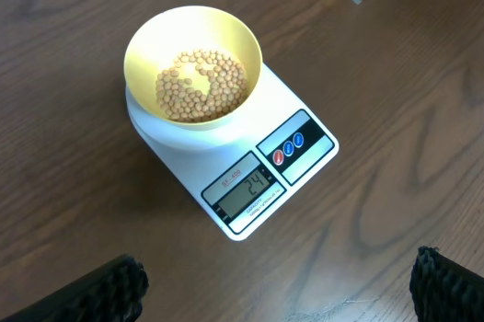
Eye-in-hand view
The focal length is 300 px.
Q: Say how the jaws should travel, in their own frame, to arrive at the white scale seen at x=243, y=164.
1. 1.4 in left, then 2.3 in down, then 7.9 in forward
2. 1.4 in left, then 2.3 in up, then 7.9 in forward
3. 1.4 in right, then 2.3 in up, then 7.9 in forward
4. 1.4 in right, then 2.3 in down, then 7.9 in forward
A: 1
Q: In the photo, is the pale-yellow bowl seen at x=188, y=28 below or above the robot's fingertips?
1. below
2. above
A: 2
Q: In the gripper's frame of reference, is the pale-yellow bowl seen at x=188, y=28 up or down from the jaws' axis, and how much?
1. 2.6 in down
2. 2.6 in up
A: 2
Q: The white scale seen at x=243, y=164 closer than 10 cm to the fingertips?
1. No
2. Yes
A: 1
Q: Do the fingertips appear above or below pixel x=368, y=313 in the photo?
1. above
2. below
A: 1
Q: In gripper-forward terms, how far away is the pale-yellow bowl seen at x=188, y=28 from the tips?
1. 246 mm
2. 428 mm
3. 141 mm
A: 1
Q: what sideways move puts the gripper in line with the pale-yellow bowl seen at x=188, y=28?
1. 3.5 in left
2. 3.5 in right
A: 1
